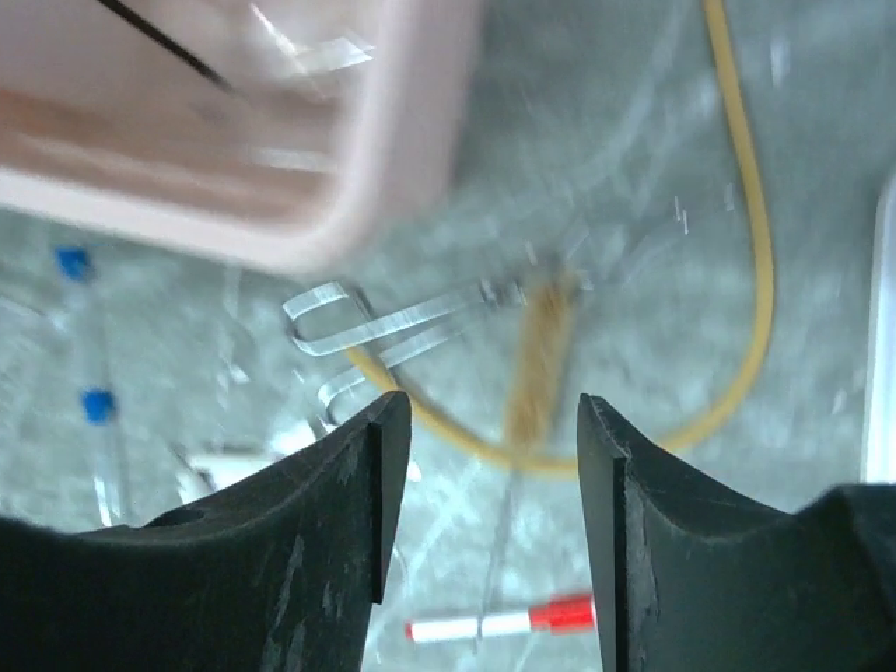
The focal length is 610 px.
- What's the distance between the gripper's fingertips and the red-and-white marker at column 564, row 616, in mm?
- ~211 mm
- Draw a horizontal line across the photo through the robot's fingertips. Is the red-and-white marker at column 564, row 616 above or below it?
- below
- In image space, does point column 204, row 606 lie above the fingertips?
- no
